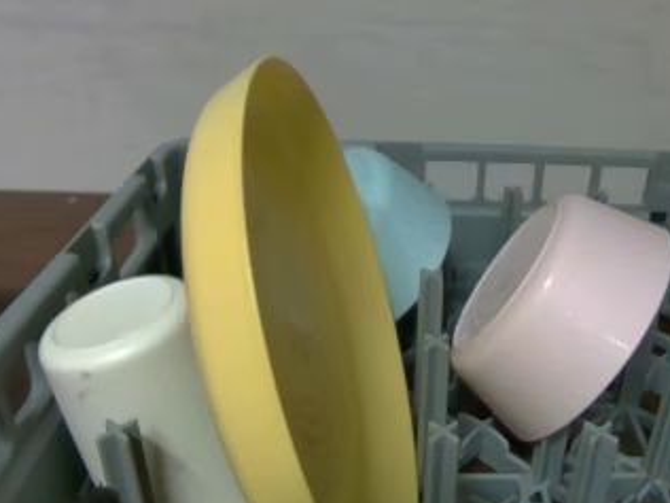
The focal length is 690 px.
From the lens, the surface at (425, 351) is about 267 mm away.
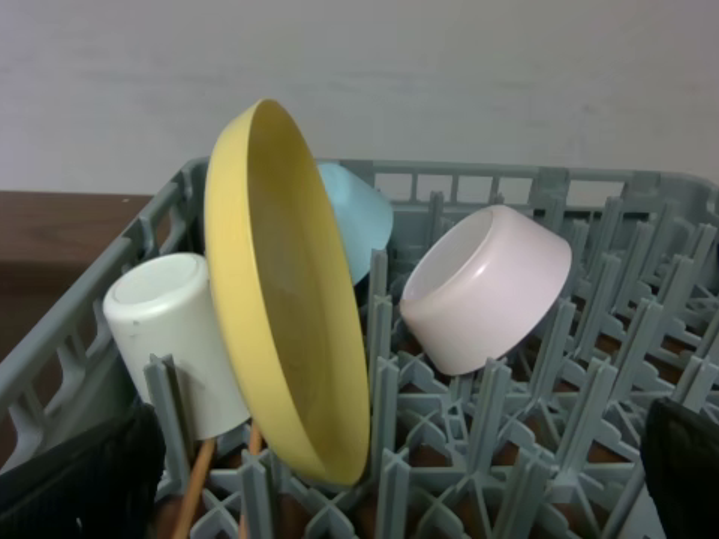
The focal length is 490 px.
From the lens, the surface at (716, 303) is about 392 mm away.
